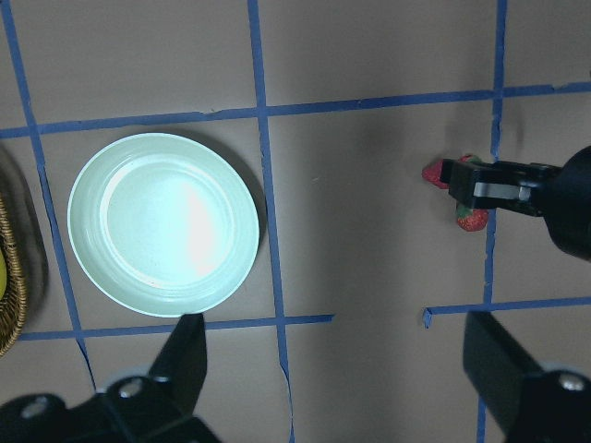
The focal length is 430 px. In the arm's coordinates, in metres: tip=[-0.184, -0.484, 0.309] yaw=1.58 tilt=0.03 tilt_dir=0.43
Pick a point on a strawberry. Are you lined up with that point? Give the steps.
Strawberry: pixel (473, 221)
Where the gripper would land: (316, 188)
Offset right in the image ≈ 0.159 m
Offset up in the image ≈ -0.031 m
Image right, in the arm's axes = (cos(yaw), sin(yaw)) = (cos(1.58), sin(1.58)) = (-0.009, 1.000)
Image up, in the arm's axes = (-sin(yaw), cos(yaw)) = (-1.000, -0.009)
Move = offset right × image right + offset up × image up = 0.159 × (-0.009, 1.000) + (-0.031) × (-1.000, -0.009) = (0.030, 0.159) m
New position = tip + move = (-0.184, -0.484) + (0.030, 0.159) = (-0.154, -0.325) m
Length of the move = √(0.030² + 0.159²) = 0.162 m
Lined up (within 0.02 m)? 0.162 ≥ 0.02, so no
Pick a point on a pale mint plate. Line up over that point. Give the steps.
Pale mint plate: pixel (162, 221)
Where the gripper would land: (316, 188)
Offset right in the image ≈ -0.164 m
Offset up in the image ≈ -0.031 m
Image right, in the arm's axes = (cos(yaw), sin(yaw)) = (cos(1.58), sin(1.58)) = (-0.009, 1.000)
Image up, in the arm's axes = (-sin(yaw), cos(yaw)) = (-1.000, -0.009)
Move = offset right × image right + offset up × image up = -0.164 × (-0.009, 1.000) + (-0.031) × (-1.000, -0.009) = (0.032, -0.164) m
New position = tip + move = (-0.184, -0.484) + (0.032, -0.164) = (-0.152, -0.648) m
Length of the move = √(0.032² + (-0.164)²) = 0.167 m
Lined up to begin with (within 0.02 m)? 0.167 ≥ 0.02, so no
